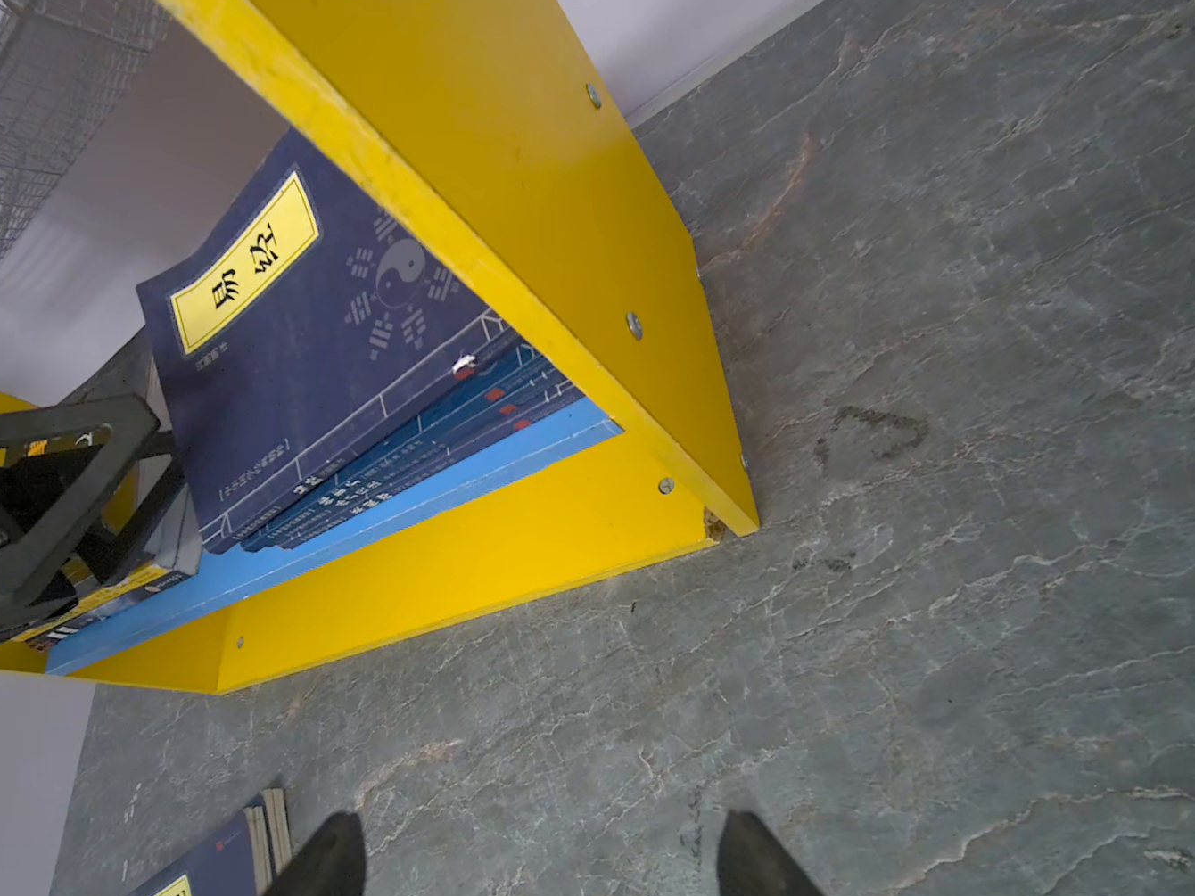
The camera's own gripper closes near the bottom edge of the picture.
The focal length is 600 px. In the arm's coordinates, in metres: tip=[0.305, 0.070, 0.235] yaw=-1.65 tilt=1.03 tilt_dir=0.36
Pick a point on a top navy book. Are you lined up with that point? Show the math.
Top navy book: at (312, 328)
Where the gripper would land, going straight down: (830, 810)
Error right in the image ≈ -0.128 m
Error up in the image ≈ 0.170 m
Image right, in the arm's axes = (cos(yaw), sin(yaw)) = (cos(-1.65), sin(-1.65)) = (-0.079, -0.997)
Image up, in the arm's axes = (-sin(yaw), cos(yaw)) = (0.997, -0.079)
Move = error right × image right + error up × image up = -0.128 × (-0.079, -0.997) + 0.170 × (0.997, -0.079) = (0.180, 0.114) m
New position = tip + move = (0.305, 0.070) + (0.180, 0.114) = (0.485, 0.184) m
Distance to move = √(0.180² + 0.114²) = 0.213 m
Lined up (within 0.02 m)? 0.213 ≥ 0.02, so no
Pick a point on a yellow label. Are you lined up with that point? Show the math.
Yellow label: at (283, 231)
Where the gripper would land, going straight down: (830, 810)
Error right in the image ≈ -0.135 m
Error up in the image ≈ 0.212 m
Image right, in the arm's axes = (cos(yaw), sin(yaw)) = (cos(-1.65), sin(-1.65)) = (-0.079, -0.997)
Image up, in the arm's axes = (-sin(yaw), cos(yaw)) = (0.997, -0.079)
Move = error right × image right + error up × image up = -0.135 × (-0.079, -0.997) + 0.212 × (0.997, -0.079) = (0.222, 0.118) m
New position = tip + move = (0.305, 0.070) + (0.222, 0.118) = (0.527, 0.188) m
Distance to move = √(0.222² + 0.118²) = 0.251 m
Lined up (within 0.02 m)? 0.251 ≥ 0.02, so no
